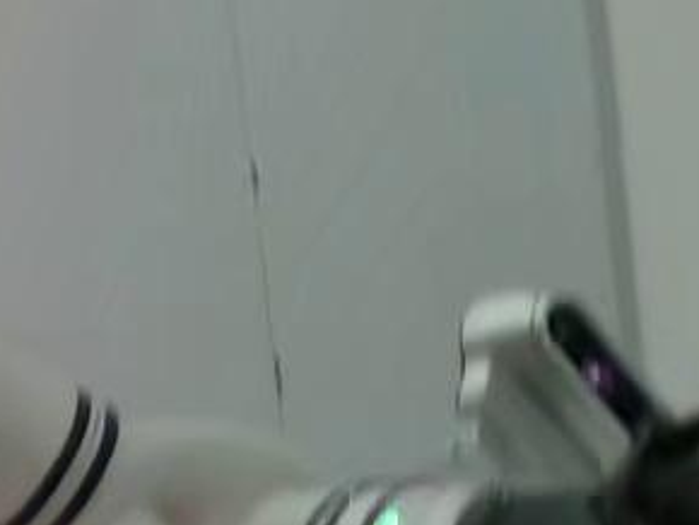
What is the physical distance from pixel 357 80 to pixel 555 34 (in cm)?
20.3

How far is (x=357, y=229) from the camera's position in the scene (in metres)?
1.47

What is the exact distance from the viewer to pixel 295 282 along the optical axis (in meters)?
1.48

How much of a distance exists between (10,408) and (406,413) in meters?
0.96

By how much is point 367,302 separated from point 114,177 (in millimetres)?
281

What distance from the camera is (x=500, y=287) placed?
4.816ft

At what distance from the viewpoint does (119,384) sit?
4.888 ft

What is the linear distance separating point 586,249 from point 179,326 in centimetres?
41.8

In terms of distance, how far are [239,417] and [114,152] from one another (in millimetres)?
294

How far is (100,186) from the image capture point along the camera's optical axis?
148.0 centimetres

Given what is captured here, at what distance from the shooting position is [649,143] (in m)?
1.34

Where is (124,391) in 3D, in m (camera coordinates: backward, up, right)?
(-1.490, -0.130, -0.225)

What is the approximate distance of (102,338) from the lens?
1488 millimetres

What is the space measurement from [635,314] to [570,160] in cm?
16.9

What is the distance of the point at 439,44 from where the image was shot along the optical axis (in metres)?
1.46

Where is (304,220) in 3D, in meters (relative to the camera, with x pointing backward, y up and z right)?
(-1.473, 0.042, -0.045)

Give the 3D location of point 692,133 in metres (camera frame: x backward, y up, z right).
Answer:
(-1.225, 0.110, 0.292)

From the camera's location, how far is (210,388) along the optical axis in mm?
1487
